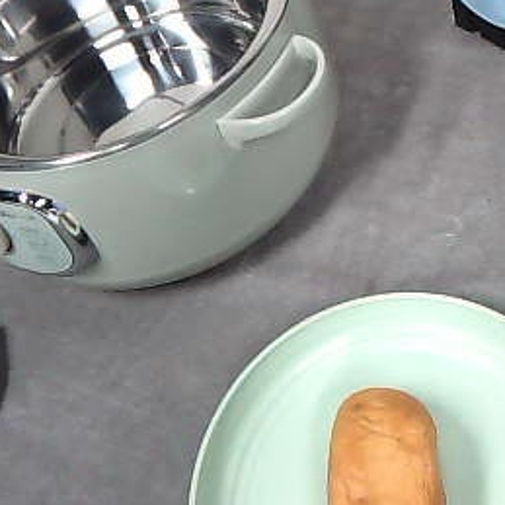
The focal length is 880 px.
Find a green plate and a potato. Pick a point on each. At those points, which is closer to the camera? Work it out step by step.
Green plate: pixel (266, 449), depth ≈ 45.4 cm
Potato: pixel (388, 488), depth ≈ 38.3 cm
Compare the depths: 38.3 < 45.4
Closer: potato
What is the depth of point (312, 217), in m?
0.560
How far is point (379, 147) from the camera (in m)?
0.587
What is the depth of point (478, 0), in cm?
57.8
